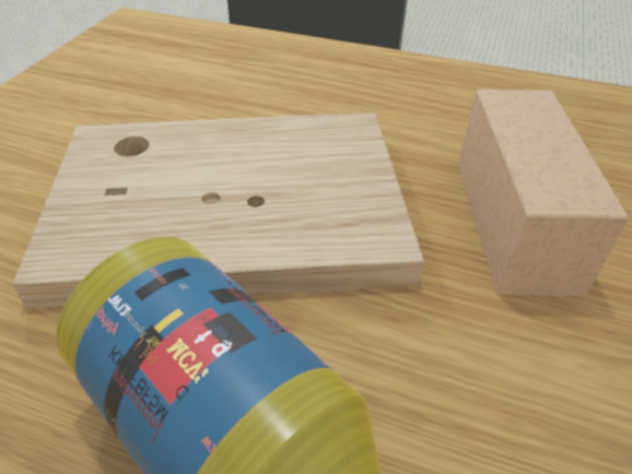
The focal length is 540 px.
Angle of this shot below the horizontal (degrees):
45
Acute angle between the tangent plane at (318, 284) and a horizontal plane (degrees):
90
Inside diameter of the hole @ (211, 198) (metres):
0.010
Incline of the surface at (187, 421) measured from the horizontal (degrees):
32
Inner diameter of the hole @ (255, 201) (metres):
0.010
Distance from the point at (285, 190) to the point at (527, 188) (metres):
0.120
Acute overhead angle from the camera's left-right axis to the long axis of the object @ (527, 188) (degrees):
89
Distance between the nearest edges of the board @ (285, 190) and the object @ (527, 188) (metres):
0.037
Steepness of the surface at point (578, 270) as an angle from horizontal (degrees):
90
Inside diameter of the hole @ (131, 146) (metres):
0.021
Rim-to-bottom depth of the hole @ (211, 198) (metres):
0.004
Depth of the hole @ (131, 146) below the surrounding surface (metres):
0.013
